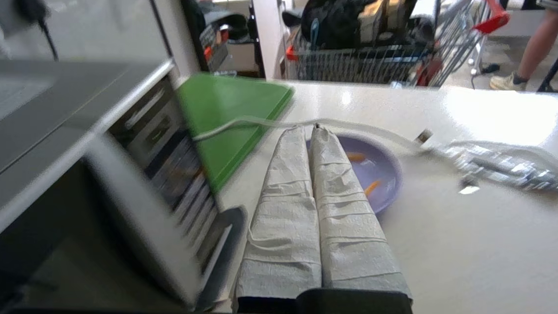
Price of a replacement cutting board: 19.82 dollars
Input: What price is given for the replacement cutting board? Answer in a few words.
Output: 19.82 dollars
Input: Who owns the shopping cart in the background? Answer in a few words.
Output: Can't tell from the photo.
Input: Report the depth value at the green board at (227, 116). (in metres)
Output: 0.702
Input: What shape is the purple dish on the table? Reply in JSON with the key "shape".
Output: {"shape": "round"}
Input: How much depth separates the spot at pixel (11, 158) from the spot at pixel (168, 124), in metres?
Output: 0.097
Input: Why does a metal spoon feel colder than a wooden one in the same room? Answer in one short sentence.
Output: Metal conducts heat away from your hand faster than wood does.
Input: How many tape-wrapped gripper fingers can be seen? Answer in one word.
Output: Two
Input: How much distance separates the camera from the spot at pixel (200, 228), in metres?
Output: 0.373
